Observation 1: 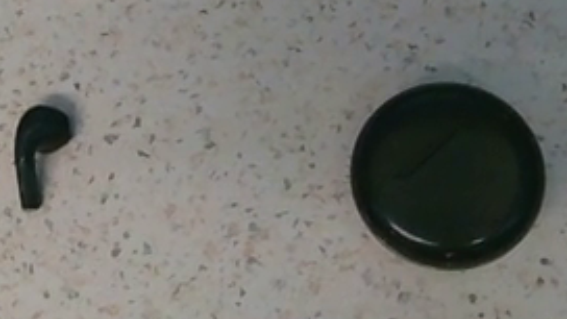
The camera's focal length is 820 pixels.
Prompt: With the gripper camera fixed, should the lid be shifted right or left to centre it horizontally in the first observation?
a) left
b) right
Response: a) left

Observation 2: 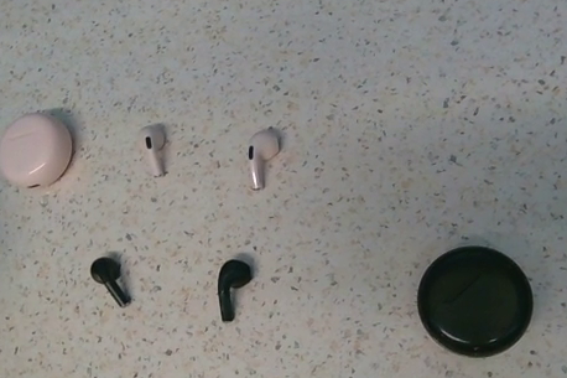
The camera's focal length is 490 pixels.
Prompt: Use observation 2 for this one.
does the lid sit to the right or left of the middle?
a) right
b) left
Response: a) right

